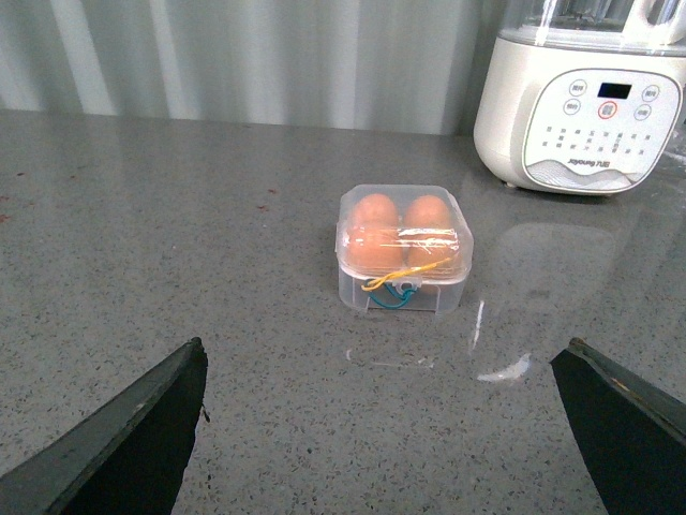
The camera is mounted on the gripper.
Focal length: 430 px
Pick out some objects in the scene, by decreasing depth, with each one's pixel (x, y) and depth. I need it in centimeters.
- white blender: [580, 97]; 45.2 cm
- brown egg: [376, 208]; 34.9 cm
- brown egg: [427, 211]; 34.9 cm
- brown egg: [371, 248]; 30.7 cm
- clear plastic egg container: [407, 247]; 30.6 cm
- brown egg: [424, 249]; 30.5 cm

